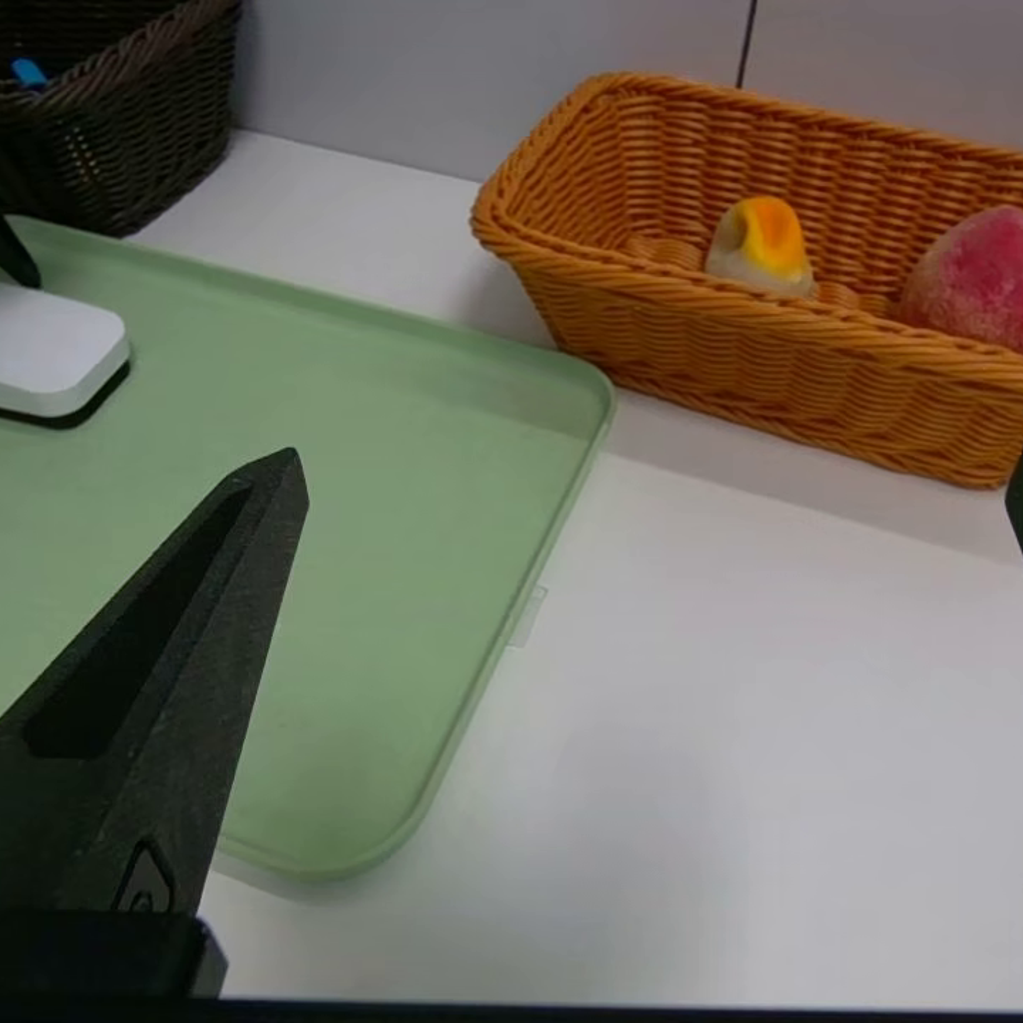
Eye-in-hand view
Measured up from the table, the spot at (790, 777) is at 0.0 centimeters.
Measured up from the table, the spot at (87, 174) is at 4.7 centimeters.
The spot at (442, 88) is 5.4 centimeters above the table.
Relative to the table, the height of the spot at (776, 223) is 5.9 centimeters.
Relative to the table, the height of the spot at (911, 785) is 0.0 centimeters.
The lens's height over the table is 28.6 centimeters.
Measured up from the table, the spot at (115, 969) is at 22.6 centimeters.
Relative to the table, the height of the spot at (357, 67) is 5.7 centimeters.
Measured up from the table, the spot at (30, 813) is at 22.1 centimeters.
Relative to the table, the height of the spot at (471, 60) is 7.5 centimeters.
